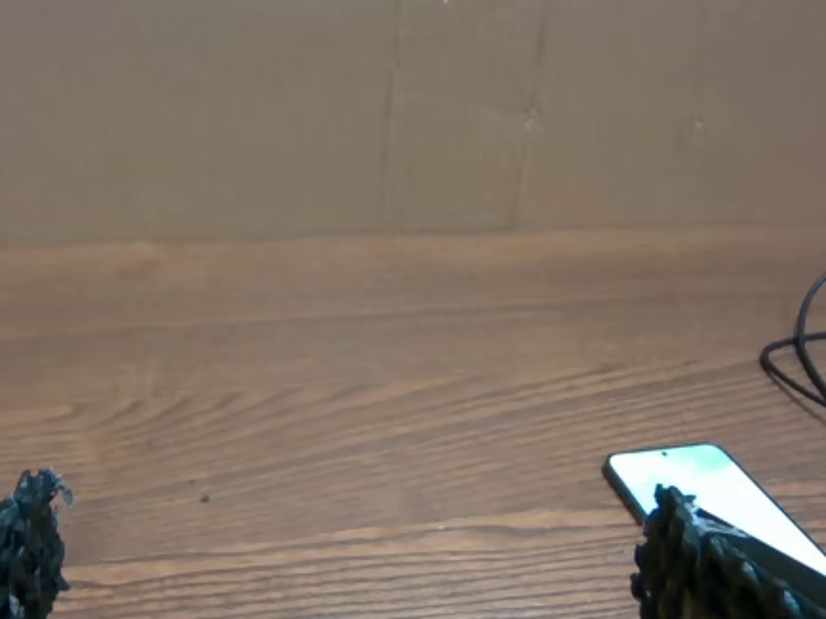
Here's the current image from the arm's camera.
L/R of the phone w.r.t. gripper: right
the phone ahead of fingertips along the approach axis: 200 mm
